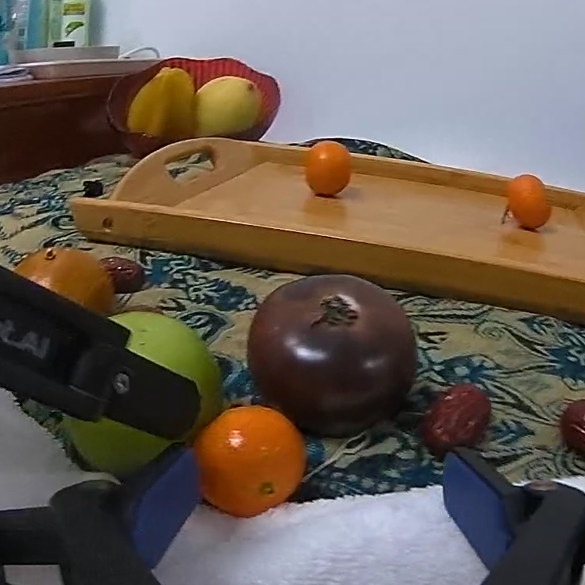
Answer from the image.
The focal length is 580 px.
<question>From what you can see, is the dark purple fruit at (331, 357) too wide to fit between fingers opened to 1.3in? Write 1 for yes and 0 for no.</question>
<answer>1</answer>
<question>To bring the dark purple fruit at (331, 357) over to the small tangerine at (251, 460), does the robot need to move it down or up in the image?</question>
<answer>down</answer>
